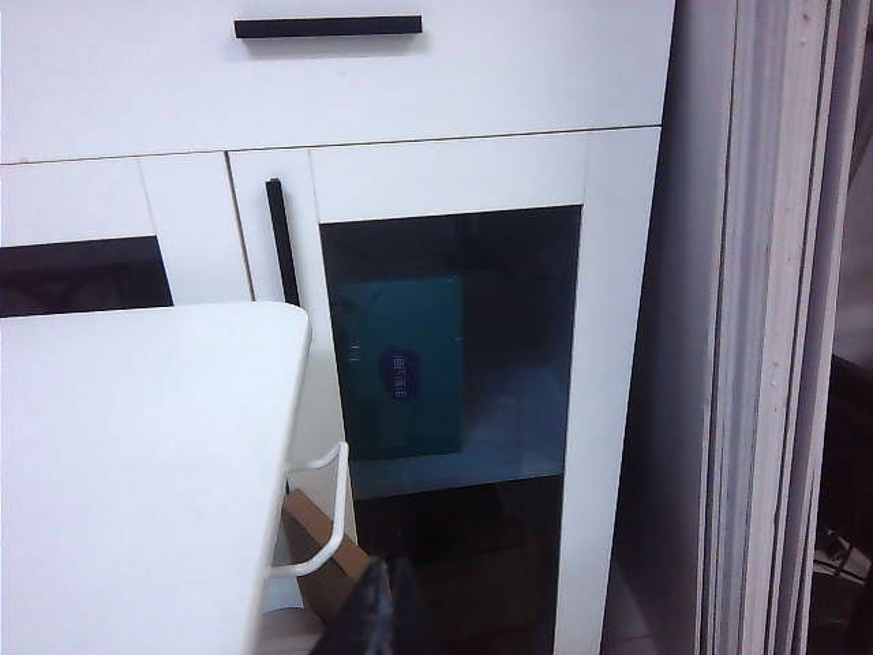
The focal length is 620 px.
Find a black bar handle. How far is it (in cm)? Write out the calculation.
Position in the image: (328, 26)
Endpoints: (235, 29), (422, 24)
Apparent span = sqrt((422 - 235)**2 + (29 - 24)**2) = 187 px
Physical span ~ 14.8 cm
Distance = focal length * physical span / apparent span = 620 * 14.8 / 187 = 49.1 cm
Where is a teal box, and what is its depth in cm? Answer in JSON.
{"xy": [397, 370], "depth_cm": 70.7}
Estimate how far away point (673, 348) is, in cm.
66.9
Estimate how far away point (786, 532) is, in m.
0.649
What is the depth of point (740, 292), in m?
0.559
